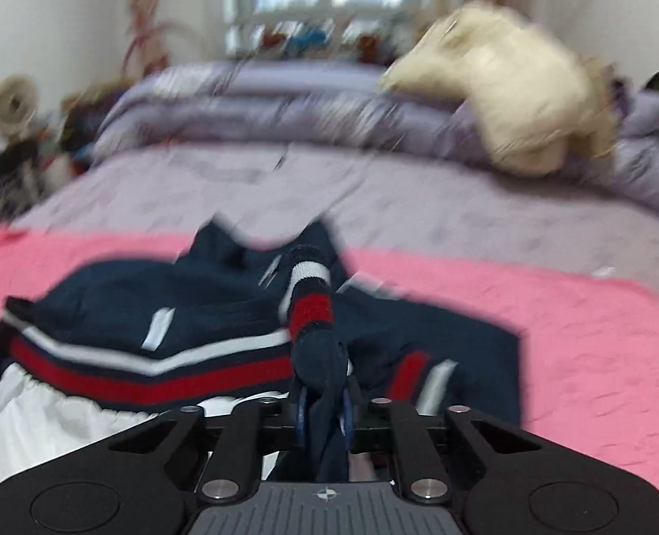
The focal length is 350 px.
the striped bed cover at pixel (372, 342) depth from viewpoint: Not in this picture
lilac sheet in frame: Y
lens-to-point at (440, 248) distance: 44.7 cm
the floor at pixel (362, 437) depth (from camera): Floor not visible
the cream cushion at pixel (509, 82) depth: 58.6 cm
